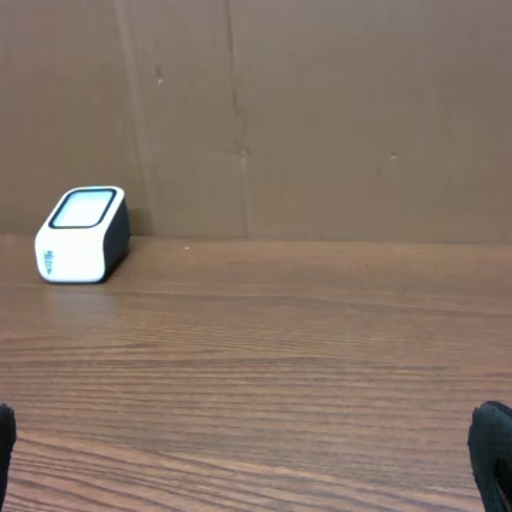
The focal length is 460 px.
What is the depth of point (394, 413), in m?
0.341
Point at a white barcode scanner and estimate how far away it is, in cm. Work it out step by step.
Position in the image: (81, 236)
Edges: (37, 234), (128, 234)
Span in the image = 128 - 37 = 91 px
Physical span: about 11.1 cm
Depth = focal length * physical span / span in the image = 460 * 11.1 / 91 = 56.1 cm
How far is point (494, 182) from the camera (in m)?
0.550
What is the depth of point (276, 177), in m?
0.613
